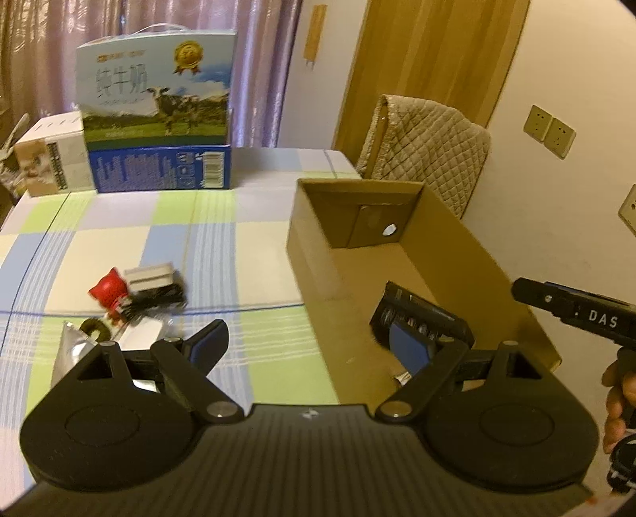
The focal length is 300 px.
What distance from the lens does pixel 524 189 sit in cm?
65.9

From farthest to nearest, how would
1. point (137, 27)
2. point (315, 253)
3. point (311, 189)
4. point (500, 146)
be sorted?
point (137, 27)
point (500, 146)
point (311, 189)
point (315, 253)

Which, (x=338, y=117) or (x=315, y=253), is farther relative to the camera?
(x=338, y=117)

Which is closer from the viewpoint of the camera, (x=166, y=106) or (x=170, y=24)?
(x=166, y=106)

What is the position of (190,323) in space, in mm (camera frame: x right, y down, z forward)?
(-143, 85, 330)

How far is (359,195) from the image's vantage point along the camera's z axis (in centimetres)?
40.2

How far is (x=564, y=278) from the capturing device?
54.3 centimetres

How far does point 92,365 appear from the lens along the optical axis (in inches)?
2.71

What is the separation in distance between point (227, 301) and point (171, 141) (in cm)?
29.0

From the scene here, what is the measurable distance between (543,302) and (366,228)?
31.0 centimetres

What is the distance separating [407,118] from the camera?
25.39 inches

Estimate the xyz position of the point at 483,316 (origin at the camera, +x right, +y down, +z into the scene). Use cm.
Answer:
(22.6, 8.4, 33.3)

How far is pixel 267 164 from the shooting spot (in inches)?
24.65

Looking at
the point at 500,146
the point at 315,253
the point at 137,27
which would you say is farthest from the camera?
the point at 137,27

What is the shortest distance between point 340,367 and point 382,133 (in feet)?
1.918

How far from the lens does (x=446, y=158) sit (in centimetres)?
74.7

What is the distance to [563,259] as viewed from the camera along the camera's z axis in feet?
1.796

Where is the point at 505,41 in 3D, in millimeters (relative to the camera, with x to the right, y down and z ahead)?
(562, -604, 545)

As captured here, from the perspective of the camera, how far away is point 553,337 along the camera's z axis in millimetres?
561

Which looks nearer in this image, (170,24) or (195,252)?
(195,252)

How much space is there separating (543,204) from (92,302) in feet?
3.182

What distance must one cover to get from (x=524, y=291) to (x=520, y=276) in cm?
67.0

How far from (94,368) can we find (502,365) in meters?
0.124
